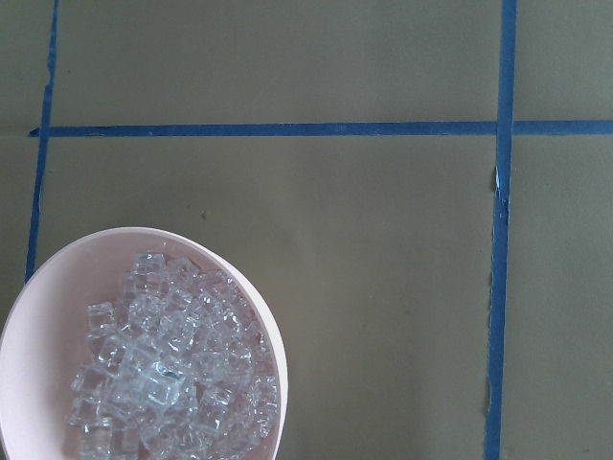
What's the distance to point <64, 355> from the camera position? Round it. Somewhere near 34 centimeters.
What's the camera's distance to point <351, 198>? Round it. Roughly 35 centimeters.
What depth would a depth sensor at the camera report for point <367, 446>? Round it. It's roughly 33 centimeters from the lens.
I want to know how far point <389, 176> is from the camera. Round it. Depth: 34 centimeters.
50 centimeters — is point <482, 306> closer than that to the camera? Yes.
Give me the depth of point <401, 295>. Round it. Roughly 34 centimeters from the viewpoint.
